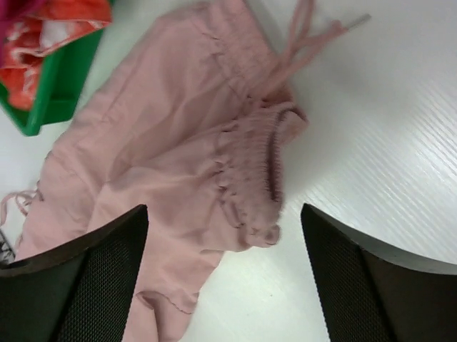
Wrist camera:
Along the tool axis, the cloth seen at (x=219, y=132) sits beyond the tool tip by 7.7 centimetres.
The looped drawstring seen at (x=298, y=40) sits 15.8 centimetres from the gripper's fingertips.
The lateral move that lines the hand up with the cloth seen at (x=219, y=132) is 0.3 centimetres left.
